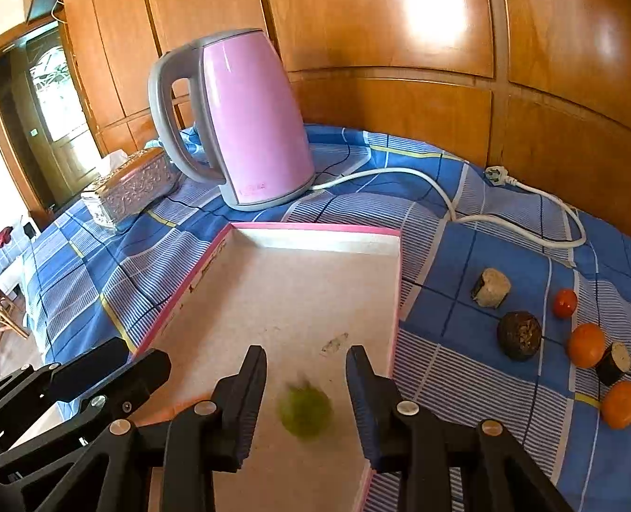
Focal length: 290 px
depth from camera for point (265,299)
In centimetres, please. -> Point (265,299) sits 25.4 centimetres from the camera.
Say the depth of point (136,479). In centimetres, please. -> Looking through the camera, point (136,479) is about 4.6 centimetres away.
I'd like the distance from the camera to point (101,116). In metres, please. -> From the lens, point (101,116) is about 0.910 metres away.
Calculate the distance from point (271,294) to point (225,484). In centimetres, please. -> The vector from point (271,294) to point (225,484) has a length of 16.6 centimetres.
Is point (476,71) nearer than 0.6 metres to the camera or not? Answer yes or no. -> Yes.
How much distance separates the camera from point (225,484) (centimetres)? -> Along the camera's viewing axis, point (225,484) is 13.4 centimetres out.
